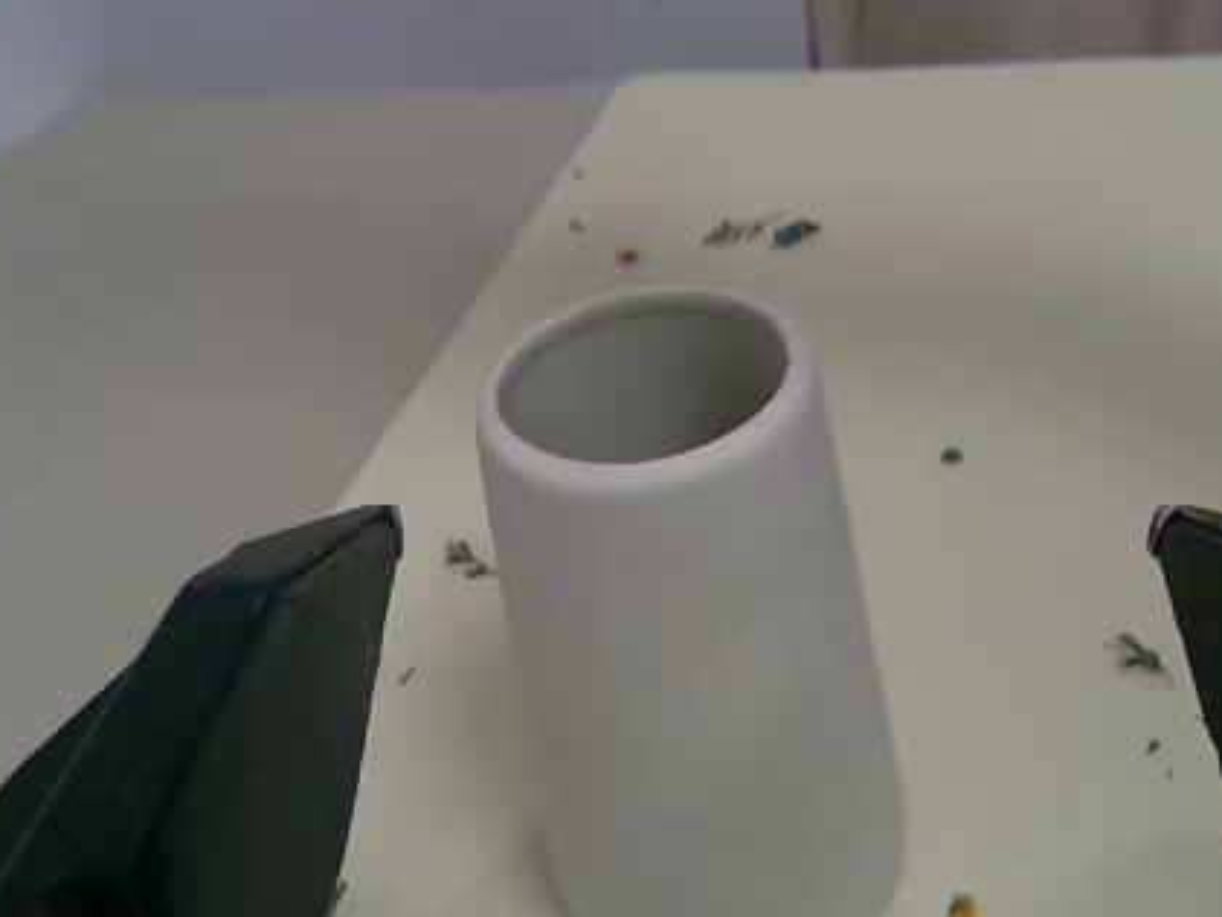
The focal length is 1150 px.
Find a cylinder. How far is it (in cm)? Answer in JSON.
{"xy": [703, 822], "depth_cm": 20.0}
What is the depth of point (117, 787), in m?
0.06
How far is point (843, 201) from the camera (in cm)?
50.9
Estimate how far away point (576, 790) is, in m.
0.21
